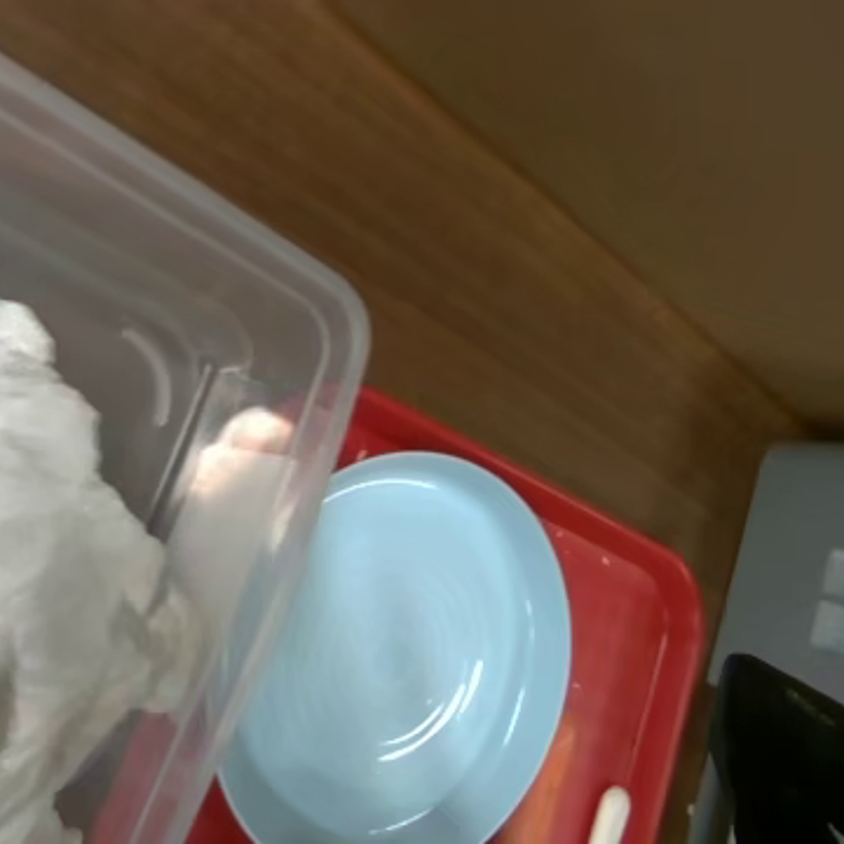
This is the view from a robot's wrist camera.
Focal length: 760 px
The horizontal direction the red tray at column 631, row 587 must move in the image to reach the pale-blue plate at column 402, row 718 is left.
Vertical direction of the pale-blue plate at column 402, row 718 from the red tray at column 631, row 587 in the frame: down
